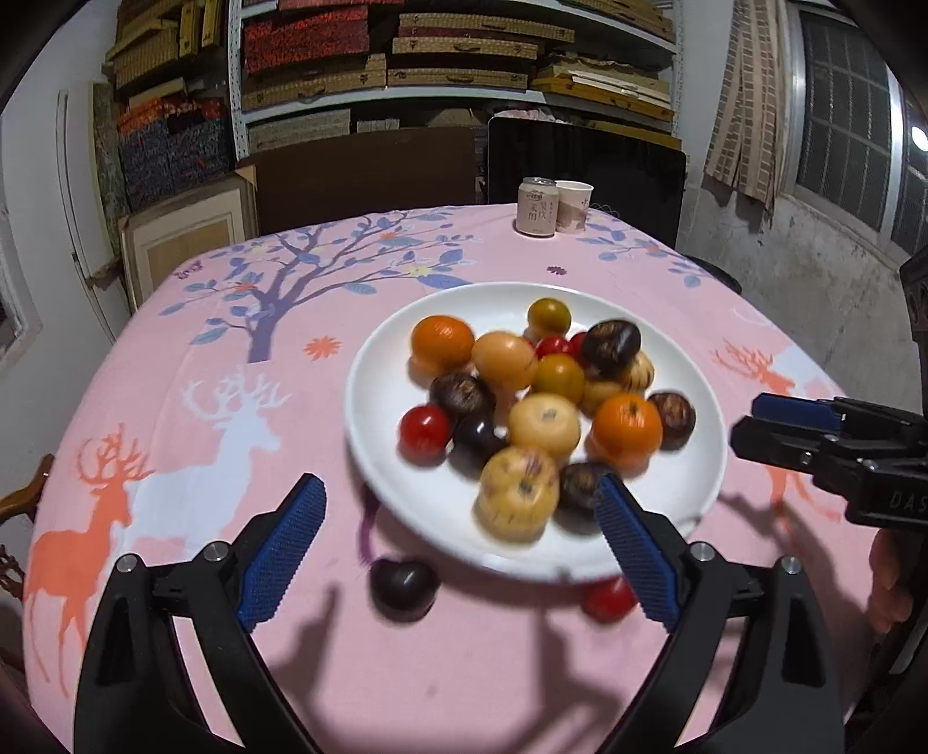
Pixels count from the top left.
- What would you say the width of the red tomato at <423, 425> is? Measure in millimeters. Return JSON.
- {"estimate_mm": 29}
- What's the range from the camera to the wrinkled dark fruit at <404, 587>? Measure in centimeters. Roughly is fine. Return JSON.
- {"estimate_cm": 14}
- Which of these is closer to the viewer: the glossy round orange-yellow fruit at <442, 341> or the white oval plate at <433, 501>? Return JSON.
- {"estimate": "white oval plate"}
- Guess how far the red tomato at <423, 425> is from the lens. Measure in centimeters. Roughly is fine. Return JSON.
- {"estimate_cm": 19}
